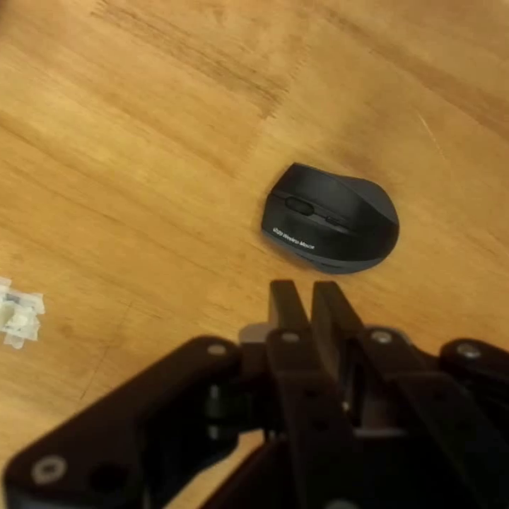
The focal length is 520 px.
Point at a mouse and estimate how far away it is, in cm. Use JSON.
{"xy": [329, 220], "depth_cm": 34.8}
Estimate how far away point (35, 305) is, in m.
0.363
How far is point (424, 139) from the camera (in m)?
0.380
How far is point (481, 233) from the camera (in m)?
0.404
